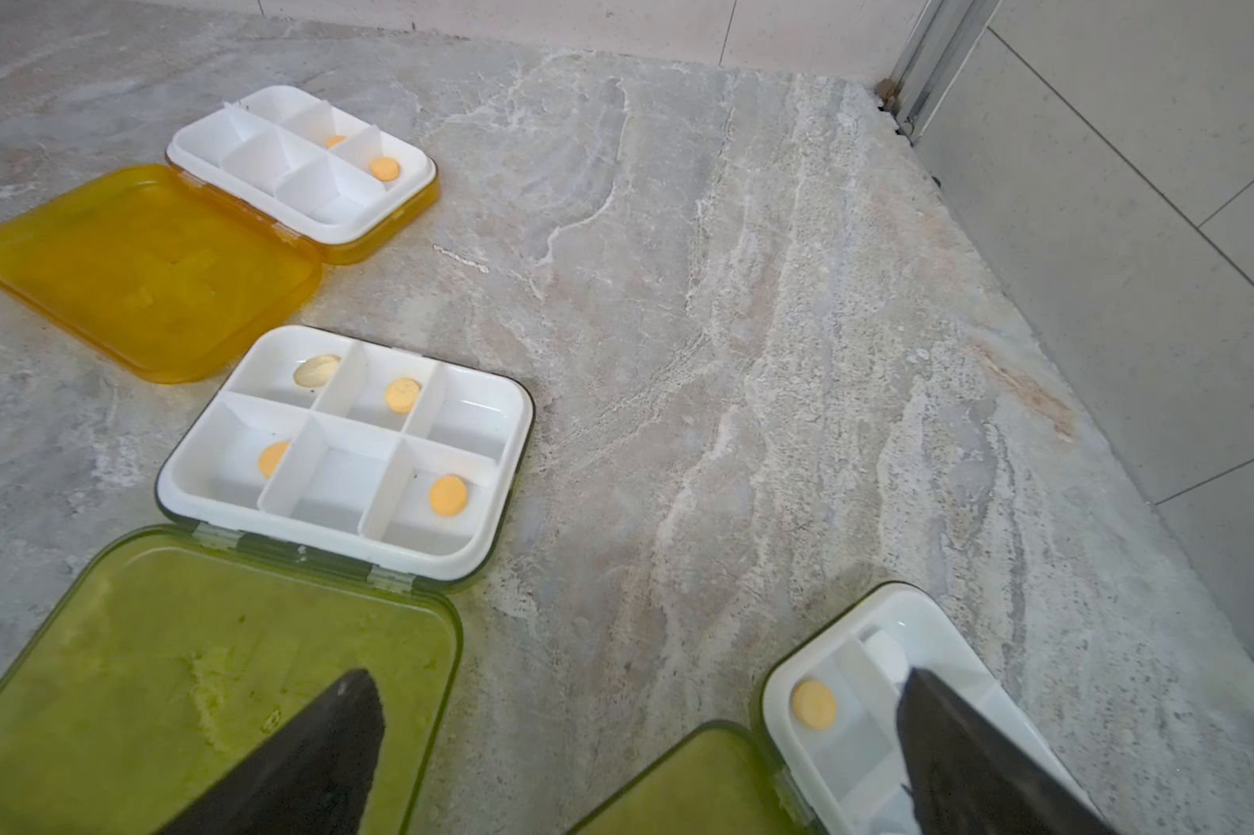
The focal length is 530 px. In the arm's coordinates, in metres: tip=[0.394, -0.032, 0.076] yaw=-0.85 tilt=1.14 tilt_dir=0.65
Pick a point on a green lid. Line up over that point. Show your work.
Green lid: at (191, 639)
Where the gripper would land: (596, 745)
Offset right in the image ≈ -0.111 m
Offset up in the image ≈ 0.019 m
Image right, in the arm's axes = (cos(yaw), sin(yaw)) = (cos(-0.85), sin(-0.85)) = (0.660, -0.751)
Image up, in the arm's axes = (-sin(yaw), cos(yaw)) = (0.751, 0.660)
Move = offset right * image right + offset up * image up = -0.111 * (0.660, -0.751) + 0.019 * (0.751, 0.660) = (-0.059, 0.096) m
New position = tip + move = (0.394, -0.032) + (-0.059, 0.096) = (0.335, 0.064) m
Distance to move = sqrt((-0.059)^2 + 0.096^2) = 0.113 m
Lined up already (within 0.02 m)? 0.113 >= 0.02, so no
